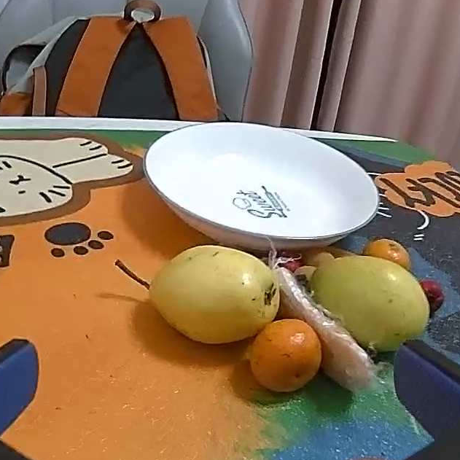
In this picture, how far from the camera is the backpack at pixel (x=100, y=65)? Answer: Somewhere near 32.3 inches.
From this photo, how wide is the yellow pear at pixel (x=214, y=293)? Answer: About 2.5 inches.
Can you tell how far the white plate at pixel (x=254, y=187) is from the camera? Answer: 19.9 inches, roughly.
depth of the yellow pear at pixel (x=214, y=293) Answer: Its depth is about 12.0 inches.
